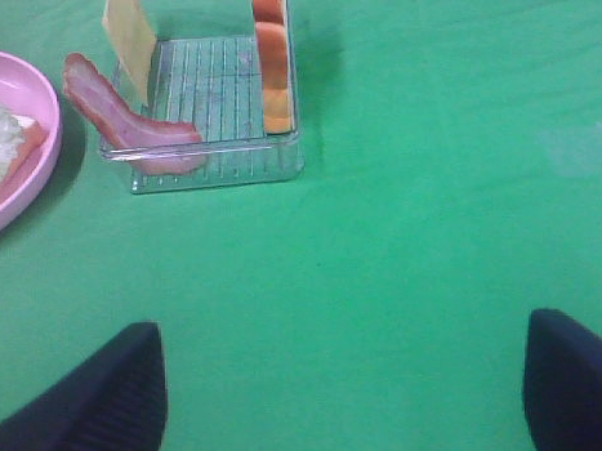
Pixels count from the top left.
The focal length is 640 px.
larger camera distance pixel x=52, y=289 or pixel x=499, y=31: pixel x=499, y=31
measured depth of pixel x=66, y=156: 19 inches
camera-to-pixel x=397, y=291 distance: 16 inches
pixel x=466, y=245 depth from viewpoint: 16 inches
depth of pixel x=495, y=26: 22 inches
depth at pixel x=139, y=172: 18 inches
